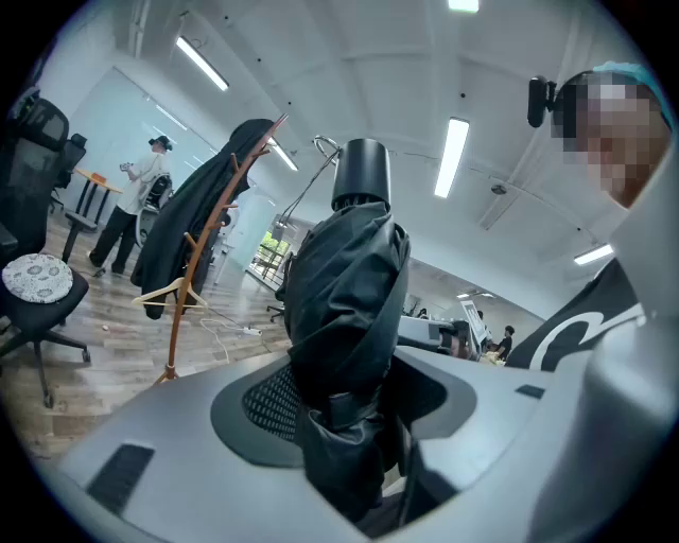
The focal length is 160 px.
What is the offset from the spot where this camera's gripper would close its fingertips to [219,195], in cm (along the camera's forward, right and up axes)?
(47.9, -56.5, 40.0)

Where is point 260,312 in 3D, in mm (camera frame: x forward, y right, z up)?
(2576, -1402, -722)

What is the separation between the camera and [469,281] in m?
2.89

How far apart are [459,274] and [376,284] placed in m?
3.83

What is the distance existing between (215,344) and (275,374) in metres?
1.81

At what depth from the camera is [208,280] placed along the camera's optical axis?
249.7 centimetres

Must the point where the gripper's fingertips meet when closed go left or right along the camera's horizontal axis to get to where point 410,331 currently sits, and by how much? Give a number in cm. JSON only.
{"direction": "right", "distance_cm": 7.0}

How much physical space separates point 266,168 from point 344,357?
17.448ft

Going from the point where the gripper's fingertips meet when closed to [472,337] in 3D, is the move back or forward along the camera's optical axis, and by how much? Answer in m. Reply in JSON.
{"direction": "forward", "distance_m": 0.064}

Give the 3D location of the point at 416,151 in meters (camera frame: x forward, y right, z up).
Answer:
(2.382, 1.390, 2.217)

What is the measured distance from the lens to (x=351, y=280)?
0.09 metres

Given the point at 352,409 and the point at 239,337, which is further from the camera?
the point at 239,337

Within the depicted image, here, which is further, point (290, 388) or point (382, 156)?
point (382, 156)

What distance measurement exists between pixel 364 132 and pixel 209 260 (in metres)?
3.37

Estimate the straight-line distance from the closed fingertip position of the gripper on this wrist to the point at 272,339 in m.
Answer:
2.20

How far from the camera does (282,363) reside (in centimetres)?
8.0

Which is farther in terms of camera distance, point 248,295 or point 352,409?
point 248,295

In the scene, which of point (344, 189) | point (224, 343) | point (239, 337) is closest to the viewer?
point (344, 189)

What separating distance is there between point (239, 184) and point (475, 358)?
106.2cm

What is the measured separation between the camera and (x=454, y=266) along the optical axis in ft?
9.89

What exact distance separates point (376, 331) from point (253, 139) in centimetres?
97.9

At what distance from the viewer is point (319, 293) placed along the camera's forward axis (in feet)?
0.28

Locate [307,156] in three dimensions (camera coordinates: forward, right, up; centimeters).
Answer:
(336.1, -82.0, 279.2)

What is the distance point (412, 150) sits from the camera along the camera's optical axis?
2.41m

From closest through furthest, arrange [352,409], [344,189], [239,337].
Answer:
[352,409] → [344,189] → [239,337]

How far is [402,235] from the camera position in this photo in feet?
0.33

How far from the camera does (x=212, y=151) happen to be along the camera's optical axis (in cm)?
254.0
